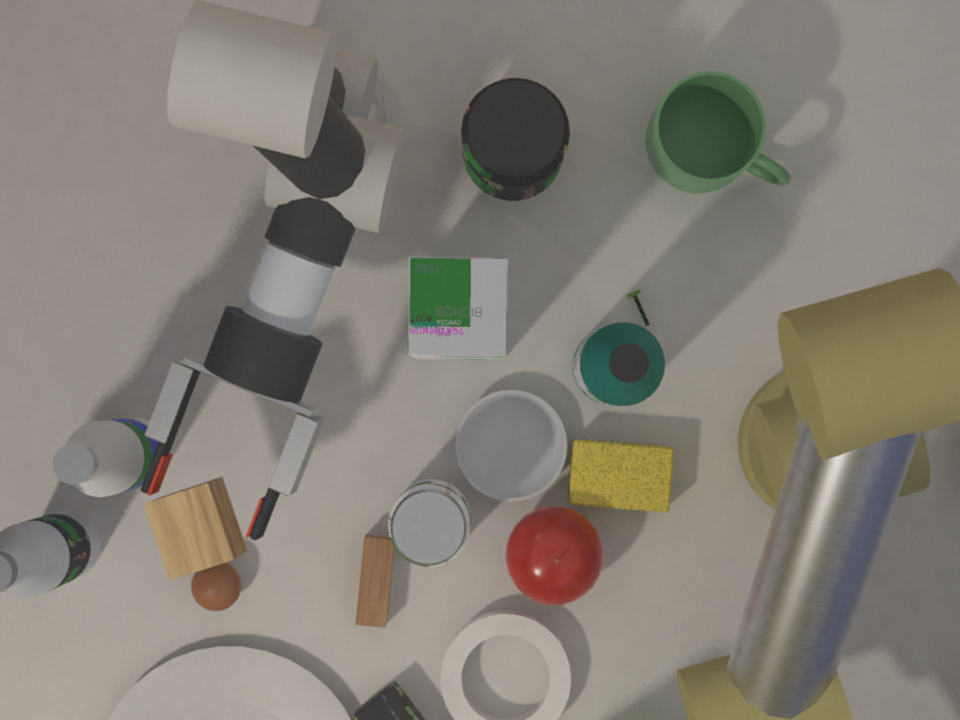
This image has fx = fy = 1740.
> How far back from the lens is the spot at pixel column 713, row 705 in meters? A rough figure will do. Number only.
1.3
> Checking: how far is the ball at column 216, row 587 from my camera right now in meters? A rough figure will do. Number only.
1.5
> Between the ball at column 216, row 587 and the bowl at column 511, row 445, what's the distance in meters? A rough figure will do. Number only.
0.3
